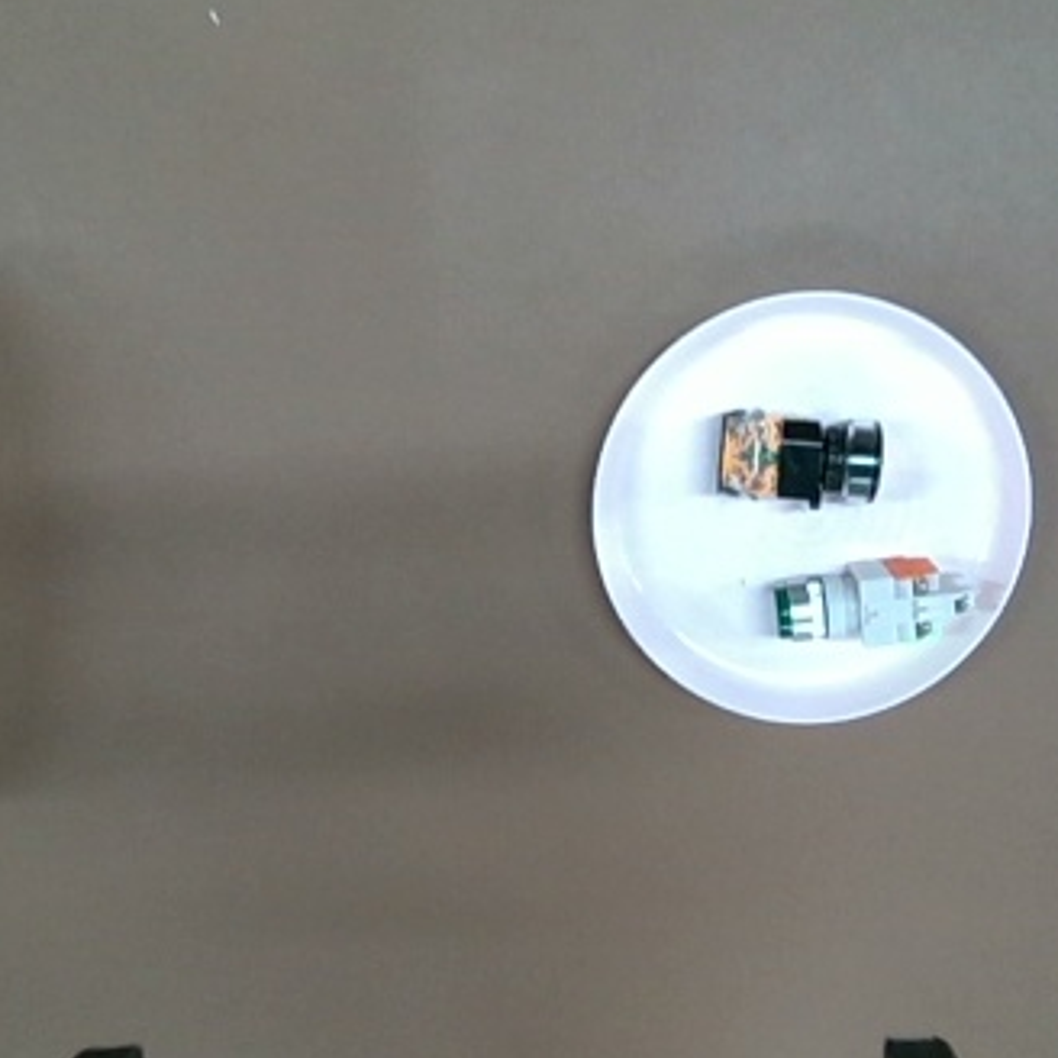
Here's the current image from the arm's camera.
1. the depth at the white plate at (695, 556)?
55.2 cm
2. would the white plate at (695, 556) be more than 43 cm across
No
